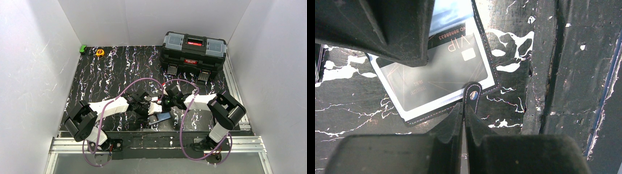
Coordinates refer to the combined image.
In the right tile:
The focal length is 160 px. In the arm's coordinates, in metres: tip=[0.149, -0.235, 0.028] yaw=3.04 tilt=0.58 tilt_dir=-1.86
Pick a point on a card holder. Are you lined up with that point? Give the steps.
Card holder: pixel (438, 72)
Spot straight below the gripper: (461, 101)
Error right in the image ~ -0.021 m
Error up in the image ~ 0.033 m
Image right, in the arm's axes = (cos(yaw), sin(yaw)) = (cos(3.04), sin(3.04)) = (-0.995, 0.101)
Image up, in the arm's axes = (-sin(yaw), cos(yaw)) = (-0.101, -0.995)
Move = error right * image right + error up * image up = -0.021 * (-0.995, 0.101) + 0.033 * (-0.101, -0.995) = (0.018, -0.035) m
Goal = tip + move = (0.149, -0.235) + (0.018, -0.035) = (0.167, -0.270) m
Distance to move = sqrt(0.018**2 + (-0.035)**2) = 0.039 m
Lined up (within 0.02 m)? 0.039 >= 0.02, so no
